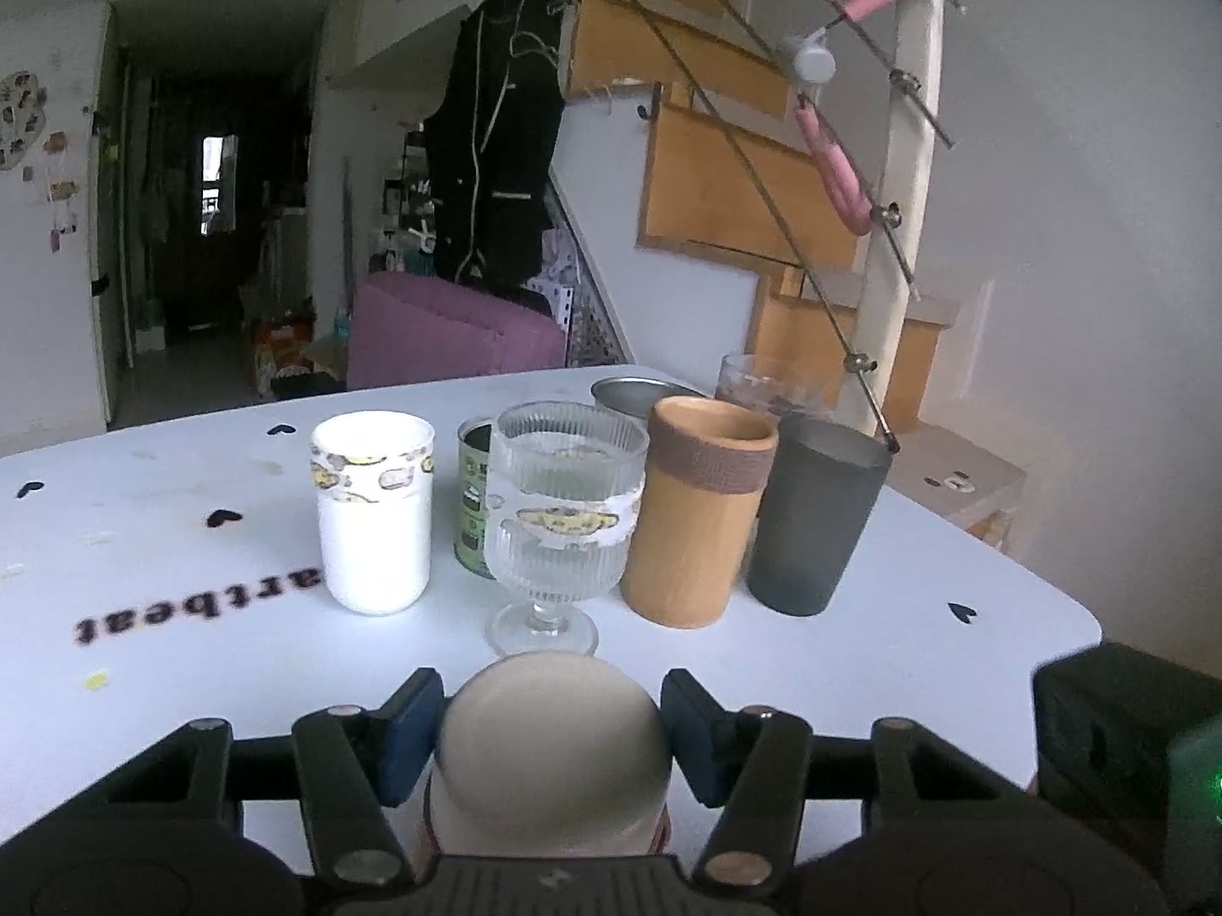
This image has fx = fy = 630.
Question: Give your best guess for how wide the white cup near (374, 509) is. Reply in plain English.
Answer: About 5.7 centimetres across.

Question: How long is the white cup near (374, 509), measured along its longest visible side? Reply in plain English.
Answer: 10.7 centimetres end to end.

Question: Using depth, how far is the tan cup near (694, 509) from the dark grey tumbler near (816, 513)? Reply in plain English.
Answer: Looks like 8.0 centimetres.

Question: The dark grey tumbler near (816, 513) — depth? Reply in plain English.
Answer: Looks like 33.1 centimetres.

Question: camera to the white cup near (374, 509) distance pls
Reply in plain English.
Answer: Maybe 28.5 centimetres.

